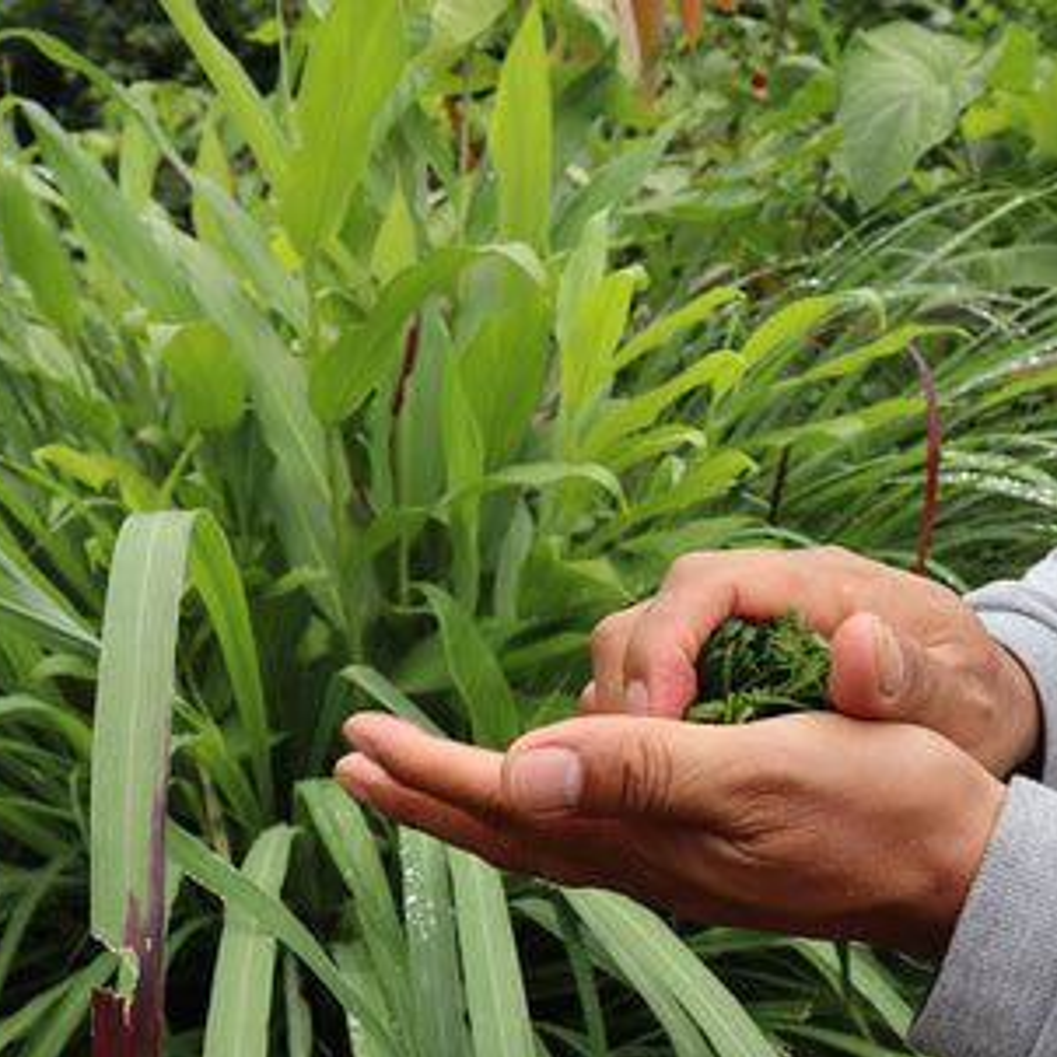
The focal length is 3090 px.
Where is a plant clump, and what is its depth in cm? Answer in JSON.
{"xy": [761, 670], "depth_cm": 89.4}
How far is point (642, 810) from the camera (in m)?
0.78
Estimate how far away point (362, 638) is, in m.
1.33
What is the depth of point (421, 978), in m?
1.08
